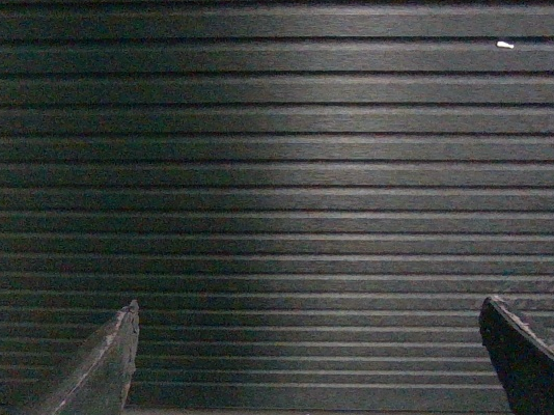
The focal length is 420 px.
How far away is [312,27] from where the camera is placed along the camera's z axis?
29.0 centimetres

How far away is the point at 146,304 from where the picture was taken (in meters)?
0.398

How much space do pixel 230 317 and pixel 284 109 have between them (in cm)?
21.2

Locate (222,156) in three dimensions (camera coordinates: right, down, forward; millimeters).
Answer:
(-43, -41, 333)

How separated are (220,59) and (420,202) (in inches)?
7.78

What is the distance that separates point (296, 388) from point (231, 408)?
0.253 ft

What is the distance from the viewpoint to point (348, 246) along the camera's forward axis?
37.5 cm

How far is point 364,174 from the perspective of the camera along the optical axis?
341 millimetres

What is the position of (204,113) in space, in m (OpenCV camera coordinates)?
(-0.054, -0.070, 0.316)

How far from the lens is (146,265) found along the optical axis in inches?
14.90

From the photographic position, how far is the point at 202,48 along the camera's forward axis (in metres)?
0.296

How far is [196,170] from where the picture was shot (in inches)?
13.32

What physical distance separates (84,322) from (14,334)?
8.0 centimetres

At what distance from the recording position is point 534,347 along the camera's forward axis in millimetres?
80

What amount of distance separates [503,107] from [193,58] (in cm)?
23.1

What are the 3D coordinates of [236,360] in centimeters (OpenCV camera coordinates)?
(-4.3, 16.2, 43.5)

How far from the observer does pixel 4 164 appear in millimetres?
336

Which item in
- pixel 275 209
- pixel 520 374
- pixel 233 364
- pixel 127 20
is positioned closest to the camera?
pixel 520 374

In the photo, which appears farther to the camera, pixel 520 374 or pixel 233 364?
pixel 233 364

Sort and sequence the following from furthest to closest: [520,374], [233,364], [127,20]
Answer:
[233,364] > [127,20] > [520,374]

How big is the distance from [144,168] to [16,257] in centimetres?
15.9

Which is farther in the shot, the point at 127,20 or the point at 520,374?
the point at 127,20

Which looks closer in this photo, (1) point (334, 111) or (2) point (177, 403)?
(1) point (334, 111)
